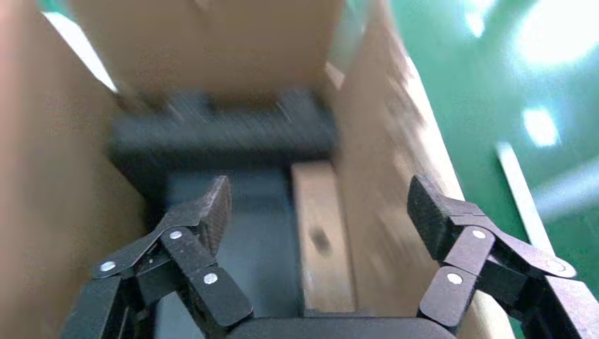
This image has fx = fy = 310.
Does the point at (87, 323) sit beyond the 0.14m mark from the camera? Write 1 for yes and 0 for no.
0

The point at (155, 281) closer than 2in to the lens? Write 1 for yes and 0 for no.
0

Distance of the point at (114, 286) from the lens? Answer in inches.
3.2in

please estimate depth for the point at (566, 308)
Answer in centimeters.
7.5cm

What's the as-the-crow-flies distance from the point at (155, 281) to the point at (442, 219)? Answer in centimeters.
10.2cm

